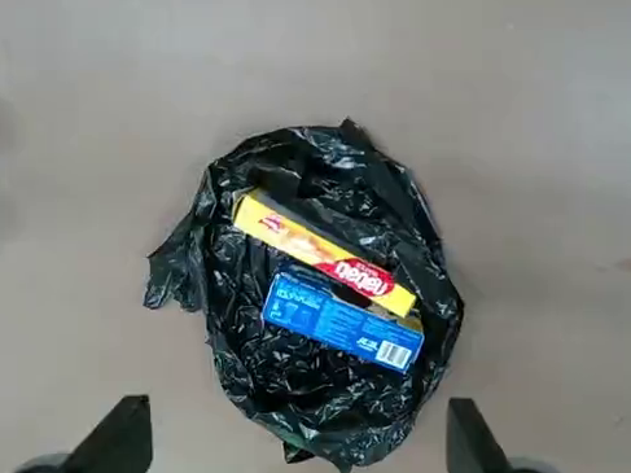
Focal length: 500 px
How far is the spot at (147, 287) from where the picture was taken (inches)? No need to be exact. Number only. 25
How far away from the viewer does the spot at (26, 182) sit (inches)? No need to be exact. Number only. 24
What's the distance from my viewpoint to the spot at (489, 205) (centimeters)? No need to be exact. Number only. 57
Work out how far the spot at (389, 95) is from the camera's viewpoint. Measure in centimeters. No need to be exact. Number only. 54
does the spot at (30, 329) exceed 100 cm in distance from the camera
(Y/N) N
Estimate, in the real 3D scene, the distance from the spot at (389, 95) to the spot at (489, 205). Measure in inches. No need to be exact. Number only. 7
